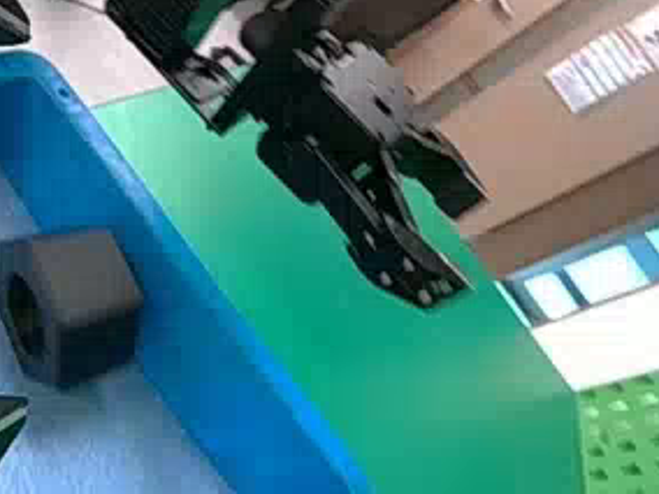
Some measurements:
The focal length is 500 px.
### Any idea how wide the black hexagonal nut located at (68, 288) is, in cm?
About 8.6 cm, judging by the image.

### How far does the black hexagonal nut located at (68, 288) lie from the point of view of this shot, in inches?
Around 10.6 in.

